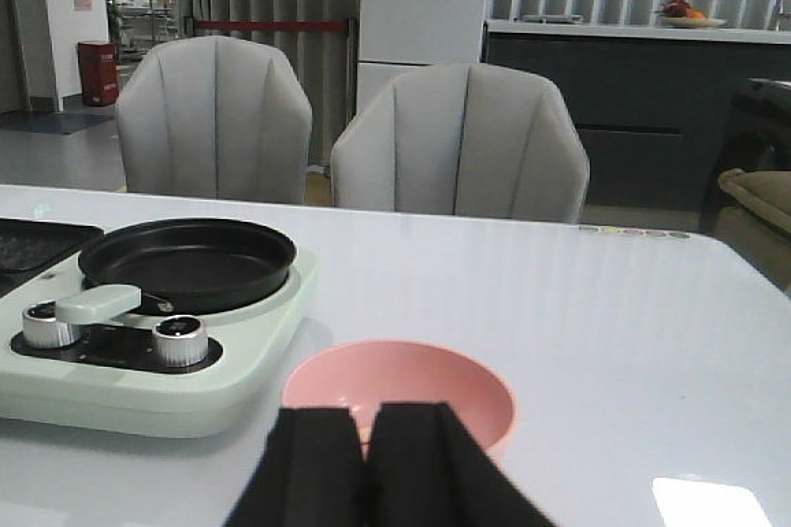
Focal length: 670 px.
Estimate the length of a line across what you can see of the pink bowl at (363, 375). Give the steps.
Physical size ~ 13.1 cm
Edges: (286, 383), (515, 405)
Size in pixels = sqrt((515 - 286)**2 + (405 - 383)**2) = 230 px
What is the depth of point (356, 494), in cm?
9.4
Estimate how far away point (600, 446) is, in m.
0.444
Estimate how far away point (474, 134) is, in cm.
132.6
